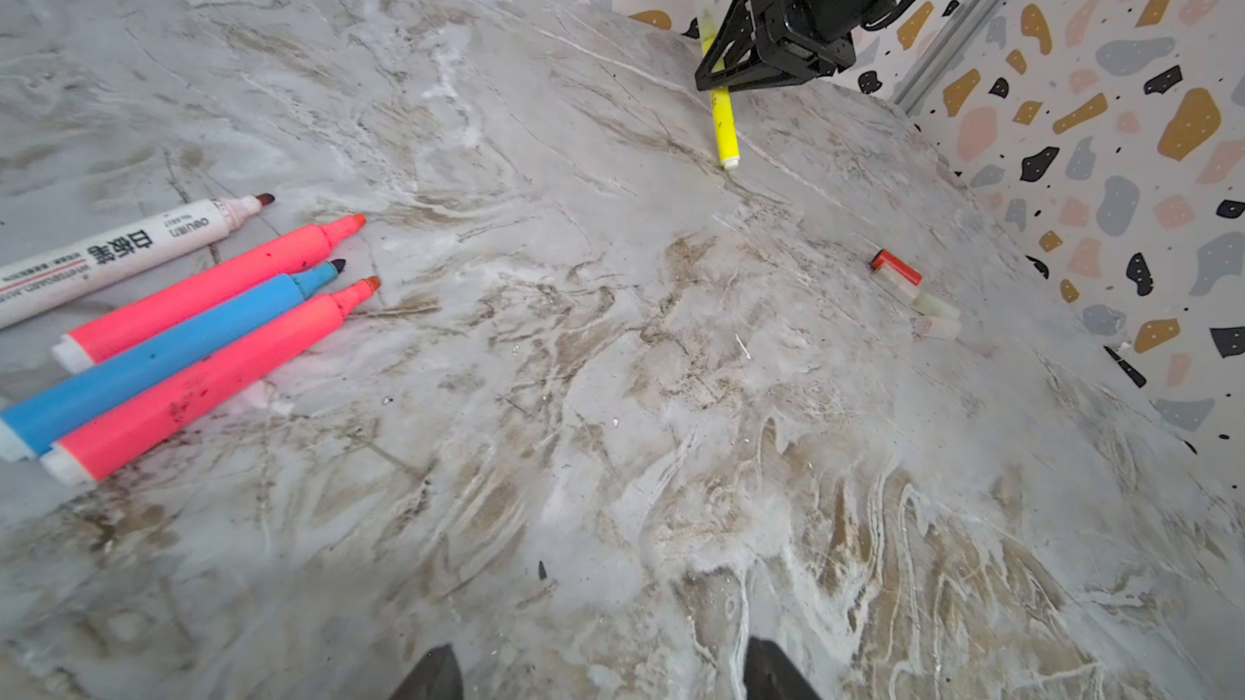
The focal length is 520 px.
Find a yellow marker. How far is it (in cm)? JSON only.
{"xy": [726, 136], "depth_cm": 43.0}
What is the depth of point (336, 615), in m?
0.169
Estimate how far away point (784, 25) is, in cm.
33.6
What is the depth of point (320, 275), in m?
0.222
